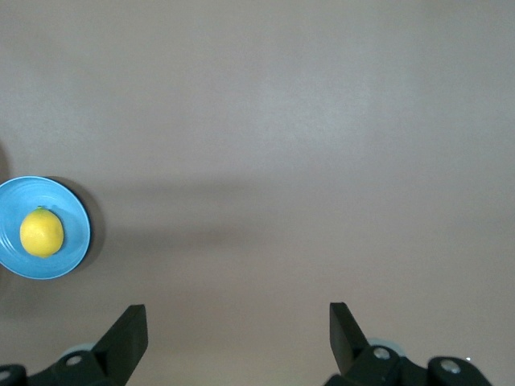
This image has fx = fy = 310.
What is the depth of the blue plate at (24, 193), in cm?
60.1
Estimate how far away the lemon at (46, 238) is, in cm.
52.1
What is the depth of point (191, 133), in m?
0.571
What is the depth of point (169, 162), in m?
0.579
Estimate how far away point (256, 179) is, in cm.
58.2
